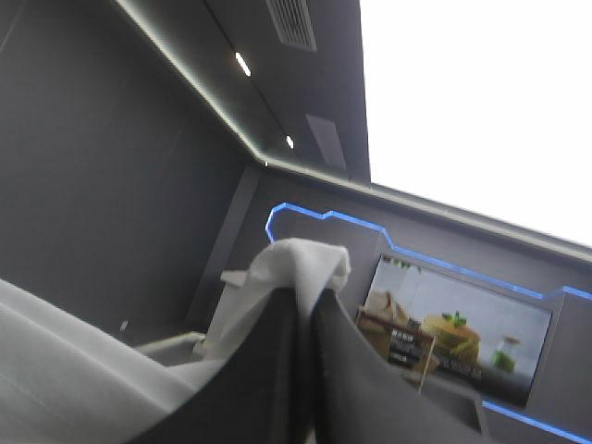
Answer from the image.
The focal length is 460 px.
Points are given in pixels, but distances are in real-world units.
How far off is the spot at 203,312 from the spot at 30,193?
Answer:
~4.08 m
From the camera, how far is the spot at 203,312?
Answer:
~6.81 m
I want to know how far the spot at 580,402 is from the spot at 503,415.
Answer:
~0.85 m
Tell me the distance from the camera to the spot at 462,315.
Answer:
~5.79 m
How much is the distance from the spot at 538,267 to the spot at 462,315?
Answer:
~1.11 m
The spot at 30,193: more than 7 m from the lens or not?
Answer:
no
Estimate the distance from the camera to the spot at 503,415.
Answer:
~5.29 m
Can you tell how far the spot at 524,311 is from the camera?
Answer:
~5.69 m
